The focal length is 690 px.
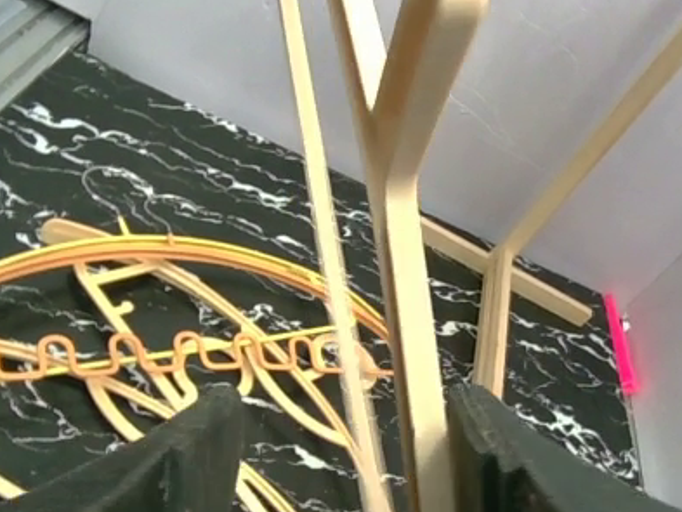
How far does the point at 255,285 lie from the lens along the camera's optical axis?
0.63 m

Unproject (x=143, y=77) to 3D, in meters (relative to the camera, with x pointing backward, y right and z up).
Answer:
(-0.808, -0.223, 0.201)

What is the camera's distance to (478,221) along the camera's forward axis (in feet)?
2.79

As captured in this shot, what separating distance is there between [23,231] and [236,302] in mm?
180

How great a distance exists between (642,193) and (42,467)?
2.241ft

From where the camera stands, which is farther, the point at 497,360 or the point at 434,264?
the point at 434,264

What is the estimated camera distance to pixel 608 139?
2.176ft

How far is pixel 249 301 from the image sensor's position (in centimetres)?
61.8

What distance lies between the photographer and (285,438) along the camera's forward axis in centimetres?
53.4

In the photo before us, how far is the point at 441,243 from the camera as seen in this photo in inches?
30.86

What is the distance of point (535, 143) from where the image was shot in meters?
0.78

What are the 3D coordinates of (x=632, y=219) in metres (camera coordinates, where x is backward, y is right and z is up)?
(-0.813, 0.353, 0.044)

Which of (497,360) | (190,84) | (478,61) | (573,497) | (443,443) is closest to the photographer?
(573,497)

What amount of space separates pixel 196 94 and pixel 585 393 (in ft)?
1.79

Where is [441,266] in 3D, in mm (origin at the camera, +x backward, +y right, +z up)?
(-774, 115, -12)

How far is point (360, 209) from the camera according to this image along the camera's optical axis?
30.81 inches

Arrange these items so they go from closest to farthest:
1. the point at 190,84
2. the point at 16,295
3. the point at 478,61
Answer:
the point at 16,295, the point at 478,61, the point at 190,84

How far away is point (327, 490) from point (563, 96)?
48.3cm

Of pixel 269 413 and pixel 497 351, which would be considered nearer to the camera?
pixel 269 413

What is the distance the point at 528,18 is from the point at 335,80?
0.700 ft

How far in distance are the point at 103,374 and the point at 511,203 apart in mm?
532

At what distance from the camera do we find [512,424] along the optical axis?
0.11m

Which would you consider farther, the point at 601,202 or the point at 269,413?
the point at 601,202
